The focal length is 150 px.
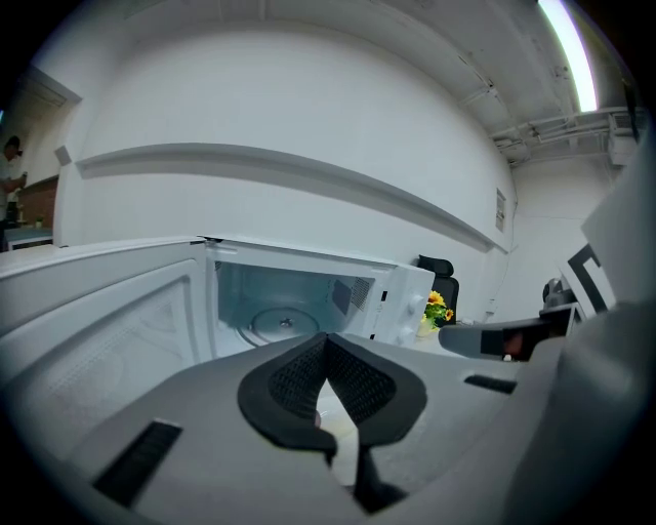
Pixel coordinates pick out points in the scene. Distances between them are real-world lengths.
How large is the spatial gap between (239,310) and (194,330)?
0.785 feet

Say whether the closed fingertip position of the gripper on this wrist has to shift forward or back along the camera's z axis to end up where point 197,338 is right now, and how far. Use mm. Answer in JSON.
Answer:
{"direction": "forward", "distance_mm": 53}

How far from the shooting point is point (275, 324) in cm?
36.8

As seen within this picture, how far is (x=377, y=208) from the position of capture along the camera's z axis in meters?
1.098

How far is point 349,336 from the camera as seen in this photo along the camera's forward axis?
10.1cm

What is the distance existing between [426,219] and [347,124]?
3.337 ft

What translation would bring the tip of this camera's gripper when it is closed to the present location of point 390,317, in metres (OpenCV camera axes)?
(0.122, 0.063, 0.184)

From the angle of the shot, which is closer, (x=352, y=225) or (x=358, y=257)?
(x=358, y=257)

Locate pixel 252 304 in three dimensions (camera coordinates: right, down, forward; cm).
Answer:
(-22.6, 13.3, 43.7)

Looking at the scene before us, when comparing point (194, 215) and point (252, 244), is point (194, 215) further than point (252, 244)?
Yes

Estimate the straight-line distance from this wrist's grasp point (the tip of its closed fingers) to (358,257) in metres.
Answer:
0.172

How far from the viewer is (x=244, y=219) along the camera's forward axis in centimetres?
88.3

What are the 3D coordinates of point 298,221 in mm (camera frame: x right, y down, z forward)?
(-180, -249, 973)

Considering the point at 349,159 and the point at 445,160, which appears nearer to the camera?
the point at 349,159

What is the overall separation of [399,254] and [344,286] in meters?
0.973

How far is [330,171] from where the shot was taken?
918 mm

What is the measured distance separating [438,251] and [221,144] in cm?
189.6

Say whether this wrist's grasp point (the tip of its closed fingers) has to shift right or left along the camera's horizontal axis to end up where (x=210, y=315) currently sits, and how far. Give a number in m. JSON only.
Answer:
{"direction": "left", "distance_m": 0.188}

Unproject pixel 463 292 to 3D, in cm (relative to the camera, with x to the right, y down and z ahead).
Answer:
(173.4, 41.0, 156.4)

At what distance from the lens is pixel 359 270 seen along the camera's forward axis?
272 mm

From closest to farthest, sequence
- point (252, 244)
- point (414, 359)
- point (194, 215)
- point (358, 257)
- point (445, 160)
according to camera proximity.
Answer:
point (414, 359) → point (252, 244) → point (358, 257) → point (194, 215) → point (445, 160)

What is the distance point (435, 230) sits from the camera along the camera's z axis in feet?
4.189

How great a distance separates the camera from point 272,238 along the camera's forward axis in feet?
3.104

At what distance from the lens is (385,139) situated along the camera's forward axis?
0.872 metres

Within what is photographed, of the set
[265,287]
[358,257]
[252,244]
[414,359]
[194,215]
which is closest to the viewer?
[414,359]

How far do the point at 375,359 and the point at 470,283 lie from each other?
94.85 inches

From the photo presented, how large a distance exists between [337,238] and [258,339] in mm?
855
